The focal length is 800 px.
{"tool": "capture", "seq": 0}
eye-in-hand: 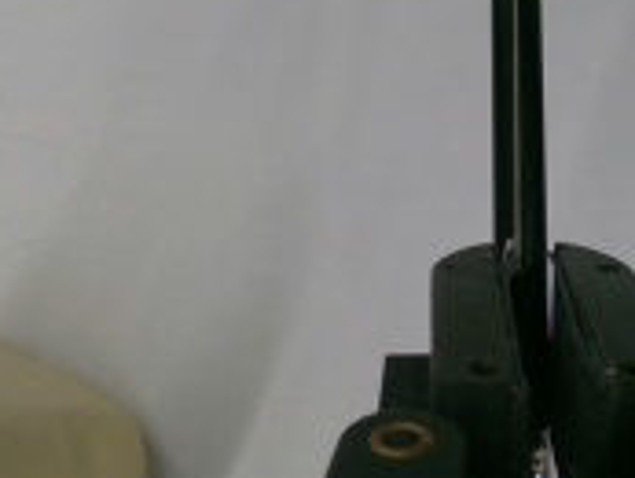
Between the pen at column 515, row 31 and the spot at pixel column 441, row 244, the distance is 13.0 cm.
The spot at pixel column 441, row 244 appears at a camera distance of 22.0 cm.
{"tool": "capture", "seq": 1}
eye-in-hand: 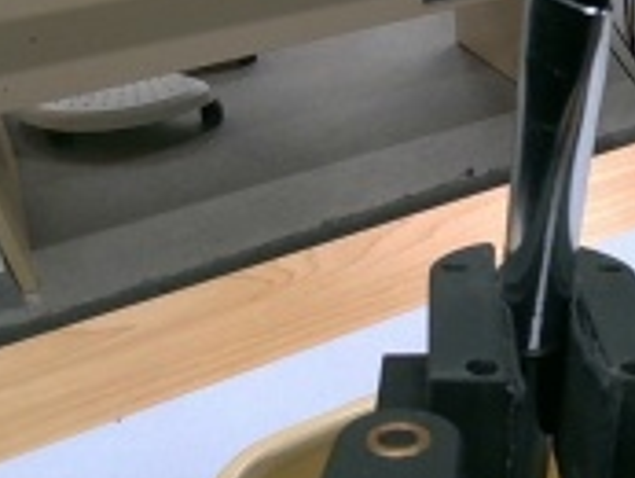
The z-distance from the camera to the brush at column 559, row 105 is 8.3 cm.
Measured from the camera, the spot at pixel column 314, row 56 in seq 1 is 217.2 cm away.
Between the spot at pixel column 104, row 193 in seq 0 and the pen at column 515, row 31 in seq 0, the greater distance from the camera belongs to the spot at pixel column 104, row 193 in seq 0.
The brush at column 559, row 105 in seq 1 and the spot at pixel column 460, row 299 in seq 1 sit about 2.7 cm from each other.
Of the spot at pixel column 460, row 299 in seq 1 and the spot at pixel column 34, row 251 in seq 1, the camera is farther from the spot at pixel column 34, row 251 in seq 1.
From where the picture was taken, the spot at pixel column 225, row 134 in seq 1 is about 187.6 cm away.
